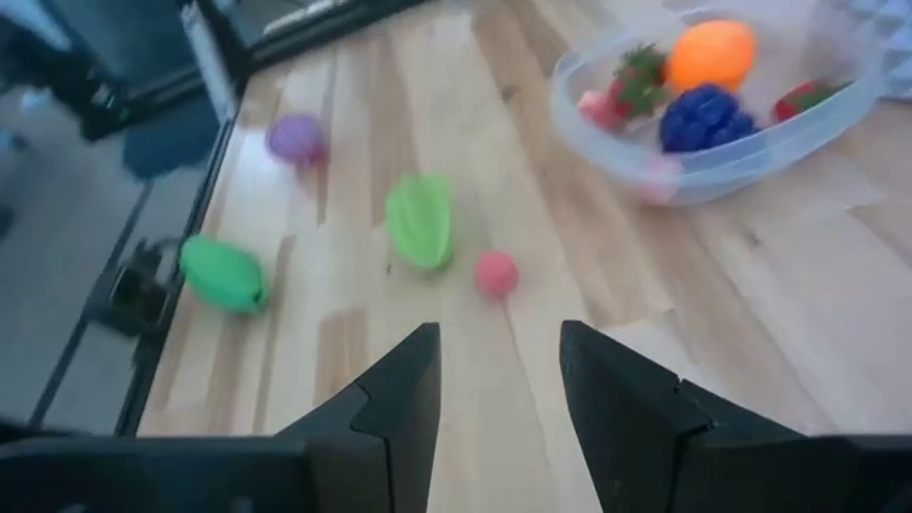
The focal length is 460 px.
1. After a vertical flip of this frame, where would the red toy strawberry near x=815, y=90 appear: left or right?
right
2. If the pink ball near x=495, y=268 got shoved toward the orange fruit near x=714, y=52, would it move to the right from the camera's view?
yes
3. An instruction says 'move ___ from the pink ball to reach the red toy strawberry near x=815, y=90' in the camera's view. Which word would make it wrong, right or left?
left
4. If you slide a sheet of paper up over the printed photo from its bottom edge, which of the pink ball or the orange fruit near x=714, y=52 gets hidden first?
the pink ball
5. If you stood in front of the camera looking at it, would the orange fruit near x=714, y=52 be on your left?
yes
